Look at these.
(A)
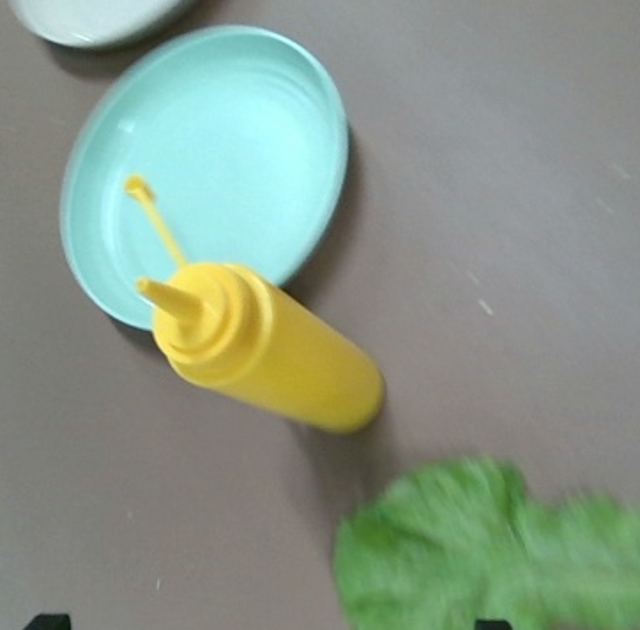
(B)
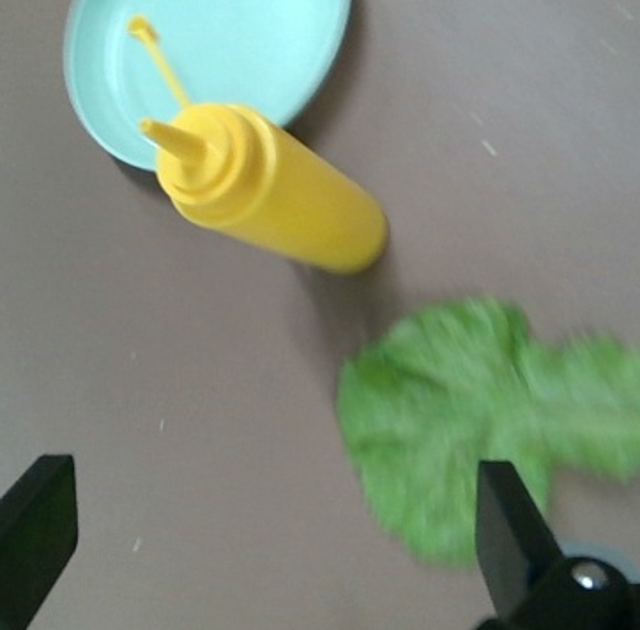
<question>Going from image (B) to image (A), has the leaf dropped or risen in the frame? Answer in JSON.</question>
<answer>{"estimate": "dropped"}</answer>
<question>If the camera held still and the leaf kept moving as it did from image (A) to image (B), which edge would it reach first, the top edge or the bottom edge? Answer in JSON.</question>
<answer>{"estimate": "the top edge"}</answer>
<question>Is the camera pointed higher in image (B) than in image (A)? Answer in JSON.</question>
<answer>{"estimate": "no"}</answer>
